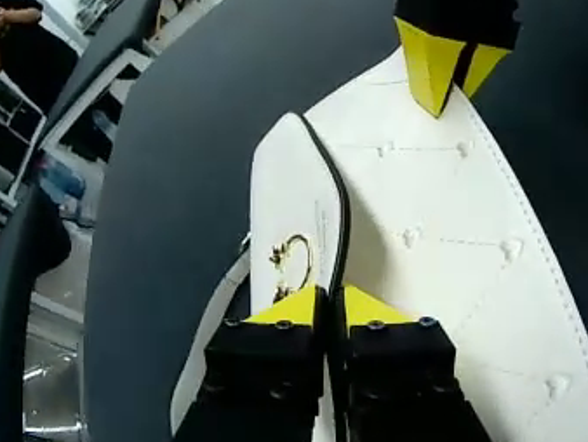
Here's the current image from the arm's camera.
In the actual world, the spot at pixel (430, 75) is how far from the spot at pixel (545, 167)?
~8.9 cm

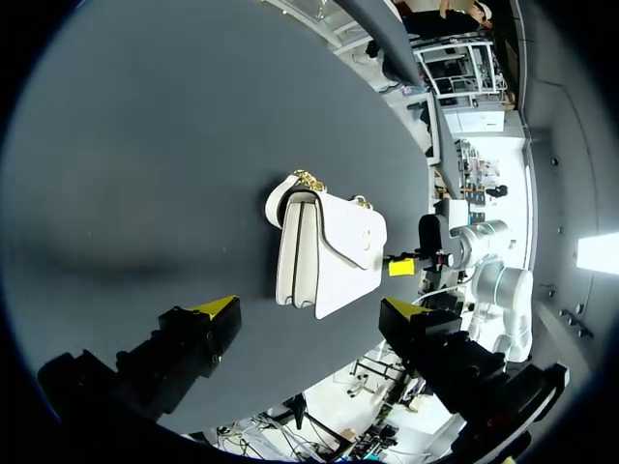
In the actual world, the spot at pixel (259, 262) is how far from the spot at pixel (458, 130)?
~555.2 cm

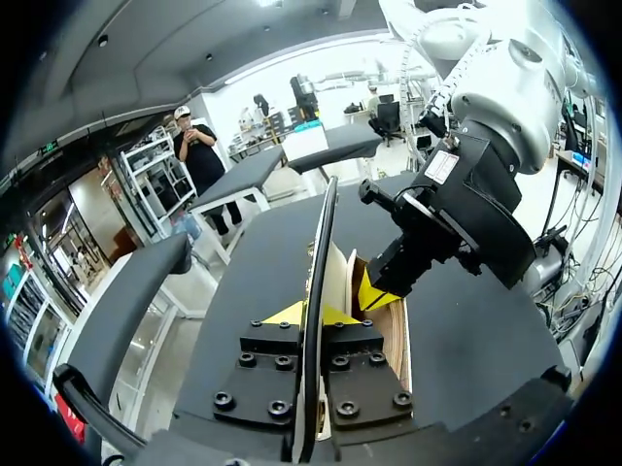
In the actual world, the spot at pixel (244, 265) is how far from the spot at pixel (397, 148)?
~400.1 cm

